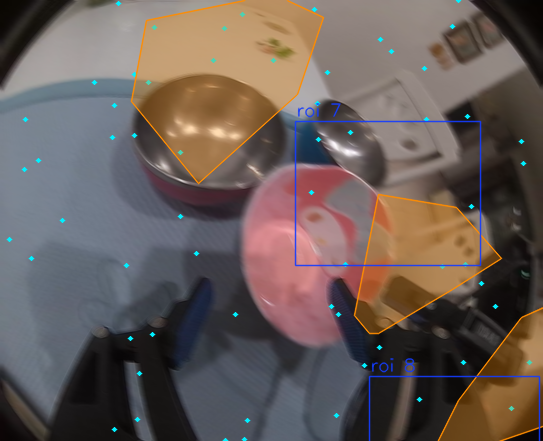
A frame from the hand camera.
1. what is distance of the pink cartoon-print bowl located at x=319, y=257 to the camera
20.8 cm
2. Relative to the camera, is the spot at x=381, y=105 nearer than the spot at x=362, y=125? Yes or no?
No
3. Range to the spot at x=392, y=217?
170.8 cm
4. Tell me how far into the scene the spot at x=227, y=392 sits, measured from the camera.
13.7 cm
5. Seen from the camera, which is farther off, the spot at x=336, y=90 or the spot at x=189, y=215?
The spot at x=336, y=90
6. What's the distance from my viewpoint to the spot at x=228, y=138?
17.8 cm
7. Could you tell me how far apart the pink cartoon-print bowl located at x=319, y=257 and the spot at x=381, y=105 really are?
60.6 cm
